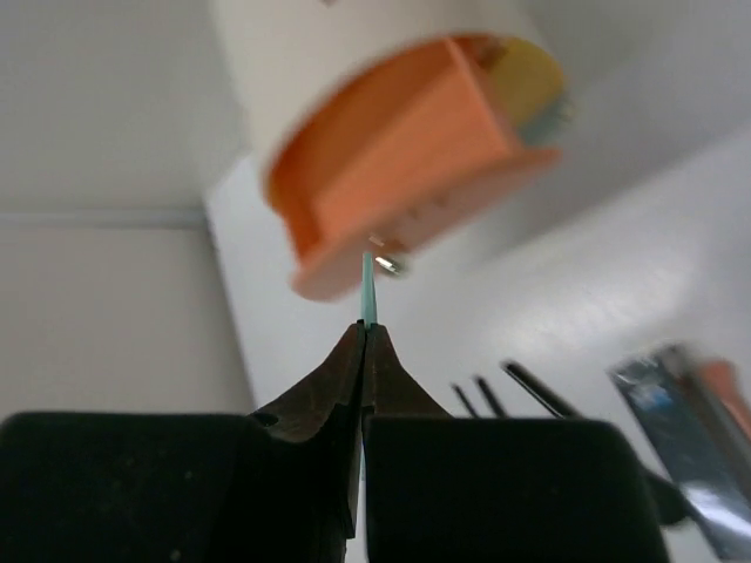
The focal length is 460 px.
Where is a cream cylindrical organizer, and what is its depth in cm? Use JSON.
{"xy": [397, 114], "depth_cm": 31.3}
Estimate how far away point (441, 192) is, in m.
0.240
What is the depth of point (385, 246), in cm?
28.2
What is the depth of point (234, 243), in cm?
83.0
